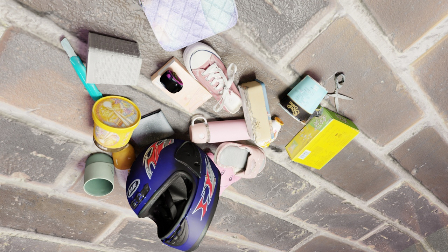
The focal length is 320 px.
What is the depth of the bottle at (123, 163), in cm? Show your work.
Edge pixels: (117, 151), (125, 188)
Physical size parallel to the image plane ≈ 11.4 cm
Apparent size = √((125 − 117)² + (188 − 151)²) = 38 px
Distance from the camera = focal length × physical size / apparent size = 320 × 11.4 / 38 = 96.0 cm
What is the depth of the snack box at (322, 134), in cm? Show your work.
Edge pixels: (342, 115), (300, 163)
Physical size parallel to the image plane ≈ 22.5 cm
Apparent size = √((342 − 300)² + (163 − 115)²) = 64 px
Distance from the camera = focal length × physical size / apparent size = 320 × 22.5 / 64 = 112.5 cm
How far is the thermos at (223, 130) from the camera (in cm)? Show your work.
Edge pixels: (188, 129), (247, 129)
Physical size parallel to the image plane ≈ 17.9 cm
Apparent size = 247 − 188 = 59 px
Distance from the camera = focal length × physical size / apparent size = 320 × 17.9 / 59 = 97.1 cm
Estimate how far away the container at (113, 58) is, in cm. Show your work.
Edge pixels: (86, 61), (142, 61)
Physical size parallel to the image plane ≈ 12.8 cm
Apparent size = 142 − 86 = 56 px
Distance from the camera = focal length × physical size / apparent size = 320 × 12.8 / 56 = 73.1 cm
